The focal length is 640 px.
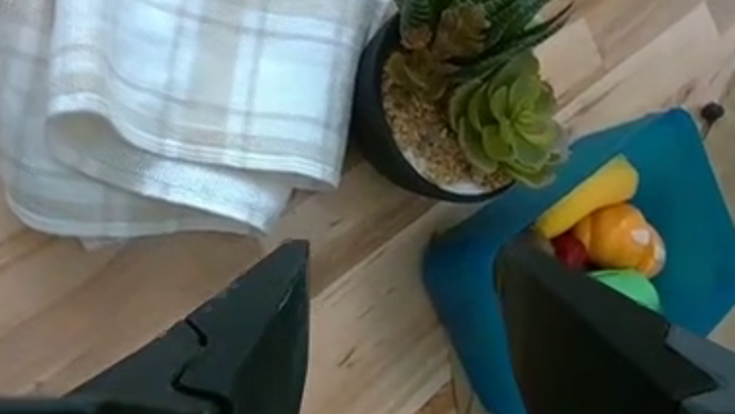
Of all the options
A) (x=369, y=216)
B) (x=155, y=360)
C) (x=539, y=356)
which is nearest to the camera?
(x=155, y=360)

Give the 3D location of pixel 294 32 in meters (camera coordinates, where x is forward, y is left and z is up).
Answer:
(0.289, 0.034, 0.081)

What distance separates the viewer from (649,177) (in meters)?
0.42

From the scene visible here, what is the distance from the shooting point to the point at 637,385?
0.215ft

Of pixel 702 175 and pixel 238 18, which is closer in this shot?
pixel 238 18

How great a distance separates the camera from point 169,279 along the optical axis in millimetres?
286

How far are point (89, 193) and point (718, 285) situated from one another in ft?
1.20

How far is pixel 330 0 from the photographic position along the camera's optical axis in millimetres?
294

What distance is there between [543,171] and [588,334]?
0.24 meters

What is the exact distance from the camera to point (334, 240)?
331mm

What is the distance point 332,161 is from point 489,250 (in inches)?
3.26

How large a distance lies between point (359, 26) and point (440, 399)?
0.21 meters

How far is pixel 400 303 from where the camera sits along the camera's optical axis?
0.35 metres

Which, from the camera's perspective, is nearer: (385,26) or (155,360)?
(155,360)

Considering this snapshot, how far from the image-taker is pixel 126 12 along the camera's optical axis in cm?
24.7

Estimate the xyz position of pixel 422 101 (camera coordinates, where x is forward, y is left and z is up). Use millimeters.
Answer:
(289, -25, 49)

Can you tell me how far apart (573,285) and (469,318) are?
24.5 centimetres

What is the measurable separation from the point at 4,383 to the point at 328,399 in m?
0.15

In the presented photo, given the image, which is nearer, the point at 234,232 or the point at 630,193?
the point at 234,232

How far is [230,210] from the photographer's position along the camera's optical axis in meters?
0.27

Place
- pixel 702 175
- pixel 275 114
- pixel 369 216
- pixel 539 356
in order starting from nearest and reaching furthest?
pixel 539 356
pixel 275 114
pixel 369 216
pixel 702 175

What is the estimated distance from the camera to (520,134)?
0.29 meters

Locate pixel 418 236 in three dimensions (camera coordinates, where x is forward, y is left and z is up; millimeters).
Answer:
(357, -28, -16)
